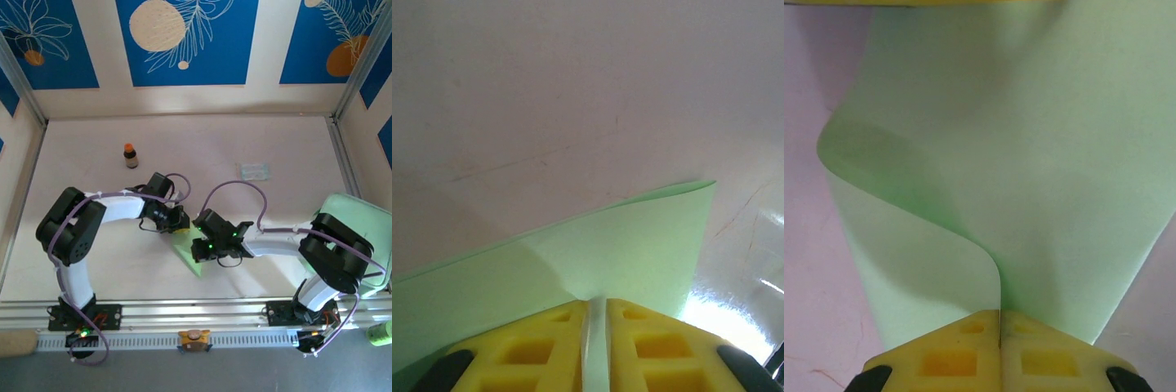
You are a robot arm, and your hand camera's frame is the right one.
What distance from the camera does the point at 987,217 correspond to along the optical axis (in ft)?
0.320

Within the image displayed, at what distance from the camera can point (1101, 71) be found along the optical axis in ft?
0.258

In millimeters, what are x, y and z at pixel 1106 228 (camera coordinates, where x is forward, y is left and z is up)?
(82, -30, -8)

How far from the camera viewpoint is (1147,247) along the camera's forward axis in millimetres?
78

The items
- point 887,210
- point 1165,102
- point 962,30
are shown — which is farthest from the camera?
point 887,210

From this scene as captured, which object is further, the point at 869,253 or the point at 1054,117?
the point at 869,253

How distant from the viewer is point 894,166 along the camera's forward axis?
11.2cm

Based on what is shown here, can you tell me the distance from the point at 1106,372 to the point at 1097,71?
6.3 cm

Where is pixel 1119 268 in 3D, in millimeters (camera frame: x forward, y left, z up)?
(81, -33, -17)

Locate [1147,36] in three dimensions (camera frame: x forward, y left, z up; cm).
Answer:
(7.3, -3.6, 3.4)

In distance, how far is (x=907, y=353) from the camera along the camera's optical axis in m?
0.069

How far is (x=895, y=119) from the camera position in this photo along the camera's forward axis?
0.109 m

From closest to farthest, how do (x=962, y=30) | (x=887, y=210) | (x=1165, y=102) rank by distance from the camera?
(x=1165, y=102) → (x=962, y=30) → (x=887, y=210)

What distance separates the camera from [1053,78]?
0.277 feet

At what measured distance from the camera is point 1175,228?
7.5cm

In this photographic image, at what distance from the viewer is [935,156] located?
104mm

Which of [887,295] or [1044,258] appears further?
[887,295]

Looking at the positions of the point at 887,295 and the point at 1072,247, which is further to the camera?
the point at 887,295

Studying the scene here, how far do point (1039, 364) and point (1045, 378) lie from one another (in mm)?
12

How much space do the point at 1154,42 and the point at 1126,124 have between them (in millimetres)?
18

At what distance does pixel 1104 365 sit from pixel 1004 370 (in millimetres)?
18

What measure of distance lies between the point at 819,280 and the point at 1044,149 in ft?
0.336

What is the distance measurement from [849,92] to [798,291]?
84mm
